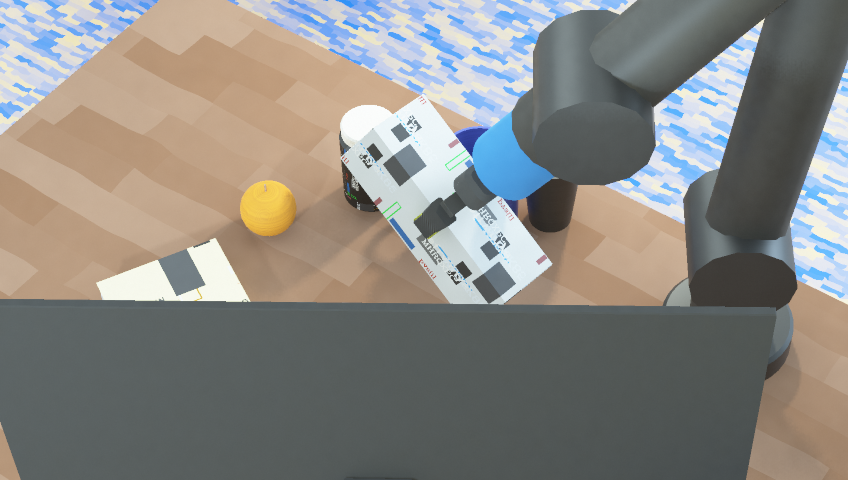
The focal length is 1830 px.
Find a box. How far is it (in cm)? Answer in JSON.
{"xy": [426, 173], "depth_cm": 174.8}
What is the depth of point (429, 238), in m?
1.753
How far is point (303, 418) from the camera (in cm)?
142.9
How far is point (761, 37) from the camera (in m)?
1.592
